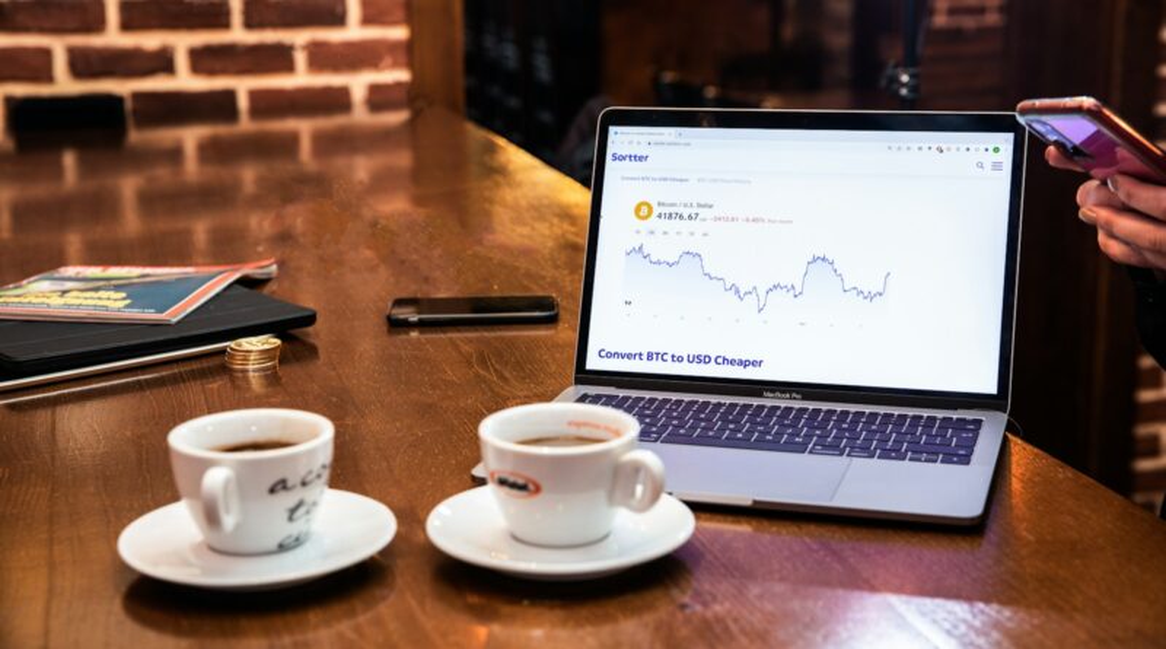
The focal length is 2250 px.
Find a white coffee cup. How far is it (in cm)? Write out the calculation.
Pixel: (567, 471)
Edges: (483, 461), (663, 482)
Size in pixels = sqrt((663 - 483)**2 + (482 - 461)**2) = 181 px
Real size ~ 10.2 cm
Distance from the camera = focal length * real size / size in pixels = 2250 * 10.2 / 181 = 126.8 cm
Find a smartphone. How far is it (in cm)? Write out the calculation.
Pixel: (472, 309)
Edges: (388, 314), (557, 308)
Size in pixels = sqrt((557 - 388)**2 + (314 - 308)**2) = 169 px
Real size ~ 13.7 cm
Distance from the camera = focal length * real size / size in pixels = 2250 * 13.7 / 169 = 182.4 cm
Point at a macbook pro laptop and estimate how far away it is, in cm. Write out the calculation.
Pixel: (806, 305)
Edges: (592, 222), (1007, 379)
Size in pixels = sqrt((1007 - 592)**2 + (379 - 222)**2) = 444 px
Real size ~ 30.4 cm
Distance from the camera = focal length * real size / size in pixels = 2250 * 30.4 / 444 = 154.1 cm
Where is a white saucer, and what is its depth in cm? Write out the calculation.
Pixel: (290, 568)
Edges: (121, 556), (395, 533)
Size in pixels = sqrt((395 - 121)**2 + (556 - 533)**2) = 275 px
Real size ~ 15.7 cm
Distance from the camera = focal length * real size / size in pixels = 2250 * 15.7 / 275 = 128.5 cm
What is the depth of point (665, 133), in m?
1.600
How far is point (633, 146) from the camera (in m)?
1.604
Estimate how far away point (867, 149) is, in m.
1.558
